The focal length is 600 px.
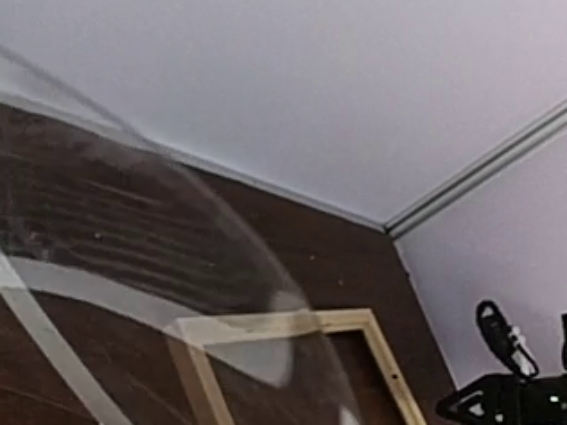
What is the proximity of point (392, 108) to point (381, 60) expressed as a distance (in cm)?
10.4

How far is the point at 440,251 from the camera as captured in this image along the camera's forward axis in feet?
3.48

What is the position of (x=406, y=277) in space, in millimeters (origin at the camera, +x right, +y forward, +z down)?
(208, 1006, 109)

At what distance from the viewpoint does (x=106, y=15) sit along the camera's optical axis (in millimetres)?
552

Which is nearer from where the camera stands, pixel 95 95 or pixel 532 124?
pixel 95 95

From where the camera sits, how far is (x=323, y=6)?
631 mm

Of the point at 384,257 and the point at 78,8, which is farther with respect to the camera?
the point at 384,257

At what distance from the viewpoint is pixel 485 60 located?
2.573 ft

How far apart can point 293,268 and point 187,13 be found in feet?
1.12

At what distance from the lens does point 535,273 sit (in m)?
0.93

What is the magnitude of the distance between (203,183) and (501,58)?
0.45 meters

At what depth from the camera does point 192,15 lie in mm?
589

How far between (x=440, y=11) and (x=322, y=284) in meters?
0.38

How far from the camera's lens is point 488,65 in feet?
2.60

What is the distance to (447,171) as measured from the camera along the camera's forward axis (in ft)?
3.29

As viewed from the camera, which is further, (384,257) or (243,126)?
(384,257)

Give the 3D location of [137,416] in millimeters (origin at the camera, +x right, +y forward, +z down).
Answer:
(-121, 458, 161)

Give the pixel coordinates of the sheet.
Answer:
[142, 275]
